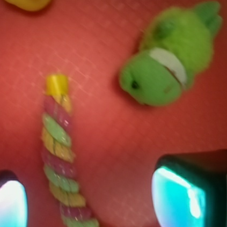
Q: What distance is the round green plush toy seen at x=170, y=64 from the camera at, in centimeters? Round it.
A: 9 cm from the camera.
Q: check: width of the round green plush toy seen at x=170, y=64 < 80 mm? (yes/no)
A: yes
